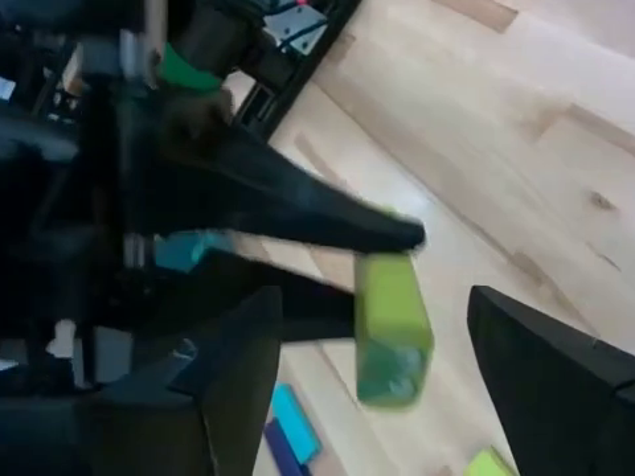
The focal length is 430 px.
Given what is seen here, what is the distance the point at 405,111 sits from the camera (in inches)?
16.80

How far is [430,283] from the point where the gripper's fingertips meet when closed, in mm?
271

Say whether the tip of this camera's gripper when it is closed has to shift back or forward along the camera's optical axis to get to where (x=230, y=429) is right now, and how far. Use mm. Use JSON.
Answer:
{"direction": "back", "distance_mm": 39}

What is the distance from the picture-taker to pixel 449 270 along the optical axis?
1.171 feet

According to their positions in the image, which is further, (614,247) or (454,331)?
(454,331)

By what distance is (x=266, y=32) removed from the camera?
0.519m

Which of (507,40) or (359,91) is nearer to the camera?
(507,40)

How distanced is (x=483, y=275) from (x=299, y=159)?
0.902 feet

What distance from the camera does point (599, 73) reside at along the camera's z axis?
0.305m

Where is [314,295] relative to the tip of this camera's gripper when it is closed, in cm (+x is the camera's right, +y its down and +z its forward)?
(-1.8, 0.0, 2.9)

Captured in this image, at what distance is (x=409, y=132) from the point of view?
1.373 feet

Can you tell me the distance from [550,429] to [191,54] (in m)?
0.477

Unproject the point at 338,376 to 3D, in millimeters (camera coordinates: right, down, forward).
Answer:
(20, 133, 414)

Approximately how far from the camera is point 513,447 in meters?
0.084

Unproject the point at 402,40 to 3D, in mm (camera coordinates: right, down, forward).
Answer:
(91, -211, 451)

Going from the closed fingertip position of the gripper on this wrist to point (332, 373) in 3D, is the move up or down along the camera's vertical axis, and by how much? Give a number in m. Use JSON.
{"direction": "down", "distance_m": 0.114}

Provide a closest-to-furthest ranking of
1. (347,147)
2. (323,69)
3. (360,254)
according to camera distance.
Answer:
(360,254)
(347,147)
(323,69)

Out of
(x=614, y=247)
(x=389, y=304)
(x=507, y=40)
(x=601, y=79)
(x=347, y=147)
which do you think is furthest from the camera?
(x=347, y=147)

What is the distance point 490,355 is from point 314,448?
354 millimetres

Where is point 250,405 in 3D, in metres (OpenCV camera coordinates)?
(-0.012, 0.031, 0.081)

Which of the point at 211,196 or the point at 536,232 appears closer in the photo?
the point at 211,196

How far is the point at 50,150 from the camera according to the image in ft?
0.369

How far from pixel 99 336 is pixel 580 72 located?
0.360 meters

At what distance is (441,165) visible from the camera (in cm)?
38.4

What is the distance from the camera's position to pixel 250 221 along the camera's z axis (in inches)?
4.61

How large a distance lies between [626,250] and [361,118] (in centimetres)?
28.8

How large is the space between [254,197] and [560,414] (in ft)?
0.273
